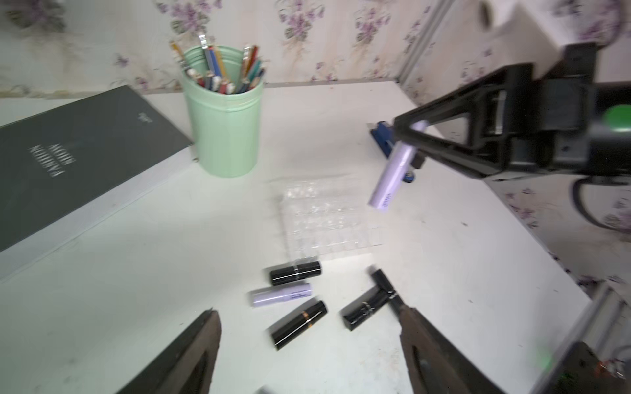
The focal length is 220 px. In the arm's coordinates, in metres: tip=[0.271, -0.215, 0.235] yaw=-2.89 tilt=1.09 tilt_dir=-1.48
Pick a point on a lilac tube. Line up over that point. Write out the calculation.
Lilac tube: at (294, 292)
Going straight down, the gripper lands at: (258, 342)
Gap right in the picture ~ 0.040 m
Gap up in the picture ~ 0.055 m
Picture right, in the arm's axes = (cos(yaw), sin(yaw)) = (cos(-2.89), sin(-2.89)) = (-0.969, -0.249)
Picture up, in the arm's axes = (-sin(yaw), cos(yaw)) = (0.249, -0.969)
Move = gap right * picture right + gap up * picture up = 0.040 * (-0.969, -0.249) + 0.055 * (0.249, -0.969) = (-0.025, -0.063) m
Goal = tip + move = (0.271, -0.215) + (-0.025, -0.063) = (0.246, -0.278) m
Length of the move = sqrt((-0.025)**2 + (-0.063)**2) = 0.068 m
Lined up before the move (within 0.02 m)? 0.068 >= 0.02, so no
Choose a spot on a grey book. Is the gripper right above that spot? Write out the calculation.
Grey book: at (86, 155)
Going straight down, the gripper lands at: (258, 342)
Gap right in the picture ~ -0.261 m
Gap up in the picture ~ 0.199 m
Picture right, in the arm's axes = (cos(yaw), sin(yaw)) = (cos(-2.89), sin(-2.89)) = (-0.969, -0.249)
Picture up, in the arm's axes = (-sin(yaw), cos(yaw)) = (0.249, -0.969)
Move = gap right * picture right + gap up * picture up = -0.261 * (-0.969, -0.249) + 0.199 * (0.249, -0.969) = (0.302, -0.128) m
Goal = tip + move = (0.271, -0.215) + (0.302, -0.128) = (0.573, -0.343) m
Length of the move = sqrt(0.302**2 + (-0.128)**2) = 0.328 m
Lined up (within 0.02 m)? 0.328 >= 0.02, so no
